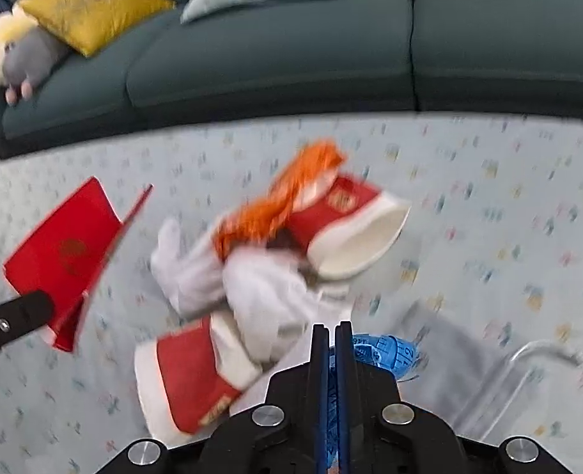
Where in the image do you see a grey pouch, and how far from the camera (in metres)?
(452,372), 0.232 metres

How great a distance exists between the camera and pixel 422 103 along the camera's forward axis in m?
0.79

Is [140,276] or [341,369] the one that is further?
[140,276]

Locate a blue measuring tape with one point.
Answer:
(385,353)

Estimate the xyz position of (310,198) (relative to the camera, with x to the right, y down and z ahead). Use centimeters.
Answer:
(1.5, -3.1, 31.9)

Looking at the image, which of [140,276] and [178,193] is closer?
[140,276]

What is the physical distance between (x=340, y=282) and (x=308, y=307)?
47 millimetres

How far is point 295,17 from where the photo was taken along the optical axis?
30.46 inches

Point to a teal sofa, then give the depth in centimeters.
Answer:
(394,52), 70.4 centimeters

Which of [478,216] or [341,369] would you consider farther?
[478,216]

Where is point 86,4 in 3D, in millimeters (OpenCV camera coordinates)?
(-688, -747, 1003)

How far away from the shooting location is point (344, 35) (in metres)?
0.72

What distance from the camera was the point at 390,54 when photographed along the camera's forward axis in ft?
2.32

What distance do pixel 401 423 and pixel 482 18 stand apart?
80.3 cm

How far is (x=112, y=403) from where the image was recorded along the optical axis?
285mm

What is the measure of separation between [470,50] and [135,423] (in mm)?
773

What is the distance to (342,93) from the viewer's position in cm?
79.4

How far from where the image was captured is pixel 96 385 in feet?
0.98

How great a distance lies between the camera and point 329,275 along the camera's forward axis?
287mm

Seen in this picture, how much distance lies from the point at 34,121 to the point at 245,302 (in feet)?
4.01
